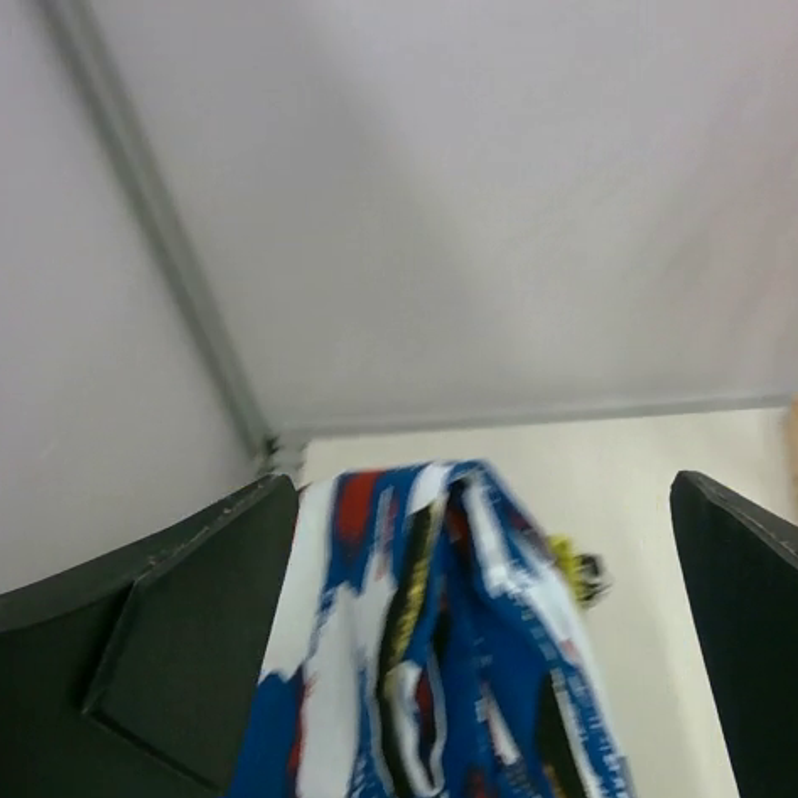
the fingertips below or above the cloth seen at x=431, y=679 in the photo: above
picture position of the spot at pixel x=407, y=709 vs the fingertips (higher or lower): lower
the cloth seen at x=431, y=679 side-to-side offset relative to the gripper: 1 inch left
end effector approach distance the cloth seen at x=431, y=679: 1 inch
